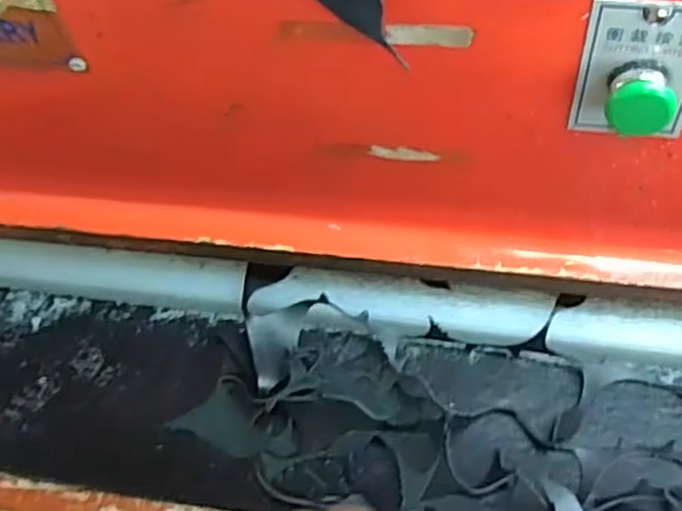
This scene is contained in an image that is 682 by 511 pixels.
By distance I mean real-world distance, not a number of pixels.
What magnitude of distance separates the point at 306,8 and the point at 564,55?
0.127 m

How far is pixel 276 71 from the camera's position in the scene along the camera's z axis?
0.366m

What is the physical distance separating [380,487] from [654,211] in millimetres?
253

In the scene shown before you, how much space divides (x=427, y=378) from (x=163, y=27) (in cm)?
30.5

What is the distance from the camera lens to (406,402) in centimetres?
50.5

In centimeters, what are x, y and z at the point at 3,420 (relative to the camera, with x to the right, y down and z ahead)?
(-22.7, 10.9, 54.0)

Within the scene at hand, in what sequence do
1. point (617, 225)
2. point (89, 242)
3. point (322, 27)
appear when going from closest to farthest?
point (322, 27)
point (617, 225)
point (89, 242)

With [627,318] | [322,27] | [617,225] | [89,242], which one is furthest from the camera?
[89,242]

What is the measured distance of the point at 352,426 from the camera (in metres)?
0.488

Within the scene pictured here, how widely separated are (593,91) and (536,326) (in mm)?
215

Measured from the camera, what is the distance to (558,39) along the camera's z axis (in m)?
0.302

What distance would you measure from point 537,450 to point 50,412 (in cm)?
34.5

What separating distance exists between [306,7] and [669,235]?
27.8 cm

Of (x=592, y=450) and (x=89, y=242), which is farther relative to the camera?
(x=89, y=242)

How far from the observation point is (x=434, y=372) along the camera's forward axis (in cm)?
52.1

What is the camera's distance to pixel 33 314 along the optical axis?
590 mm

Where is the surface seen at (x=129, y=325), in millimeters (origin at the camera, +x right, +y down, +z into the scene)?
(-158, 50, 578)

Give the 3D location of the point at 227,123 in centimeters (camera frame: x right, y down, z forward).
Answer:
(-6.5, -7.9, 41.0)

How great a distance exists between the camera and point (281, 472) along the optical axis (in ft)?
1.615

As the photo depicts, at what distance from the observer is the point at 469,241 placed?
0.466m

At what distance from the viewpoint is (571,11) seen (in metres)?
0.287

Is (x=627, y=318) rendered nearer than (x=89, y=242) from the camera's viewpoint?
Yes
